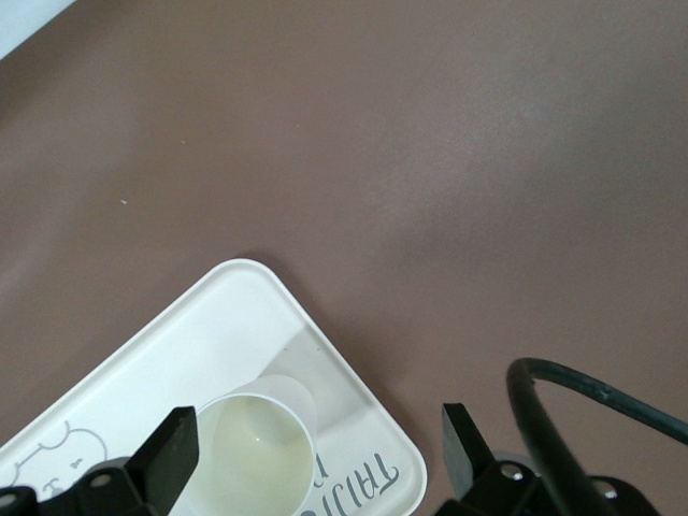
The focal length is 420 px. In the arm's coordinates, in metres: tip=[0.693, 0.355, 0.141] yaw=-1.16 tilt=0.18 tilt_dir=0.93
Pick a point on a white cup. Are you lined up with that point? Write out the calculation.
White cup: at (259, 445)
Where the gripper would land: (347, 348)
Error right in the picture ≈ -0.065 m
Error up in the picture ≈ -0.069 m
Picture right, in the arm's axes = (cos(yaw), sin(yaw)) = (cos(-1.16), sin(-1.16)) = (0.399, -0.917)
Picture up, in the arm's axes = (-sin(yaw), cos(yaw)) = (0.917, 0.399)
Move = error right × picture right + error up × picture up = -0.065 × (0.399, -0.917) + (-0.069) × (0.917, 0.399) = (-0.089, 0.032) m
Target = tip + move = (0.693, 0.355) + (-0.089, 0.032) = (0.604, 0.387) m
Distance to move = √((-0.089)² + 0.032²) = 0.095 m
Lined up (within 0.02 m)? 0.095 ≥ 0.02, so no
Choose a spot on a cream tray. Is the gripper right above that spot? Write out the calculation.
Cream tray: at (205, 324)
Where the gripper would land: (347, 348)
Error right in the picture ≈ -0.105 m
Error up in the picture ≈ 0.020 m
Picture right, in the arm's axes = (cos(yaw), sin(yaw)) = (cos(-1.16), sin(-1.16)) = (0.399, -0.917)
Picture up, in the arm's axes = (-sin(yaw), cos(yaw)) = (0.917, 0.399)
Move = error right × picture right + error up × picture up = -0.105 × (0.399, -0.917) + 0.020 × (0.917, 0.399) = (-0.024, 0.104) m
Target = tip + move = (0.693, 0.355) + (-0.024, 0.104) = (0.669, 0.459) m
Distance to move = √((-0.024)² + 0.104²) = 0.107 m
Lined up (within 0.02 m)? 0.107 ≥ 0.02, so no
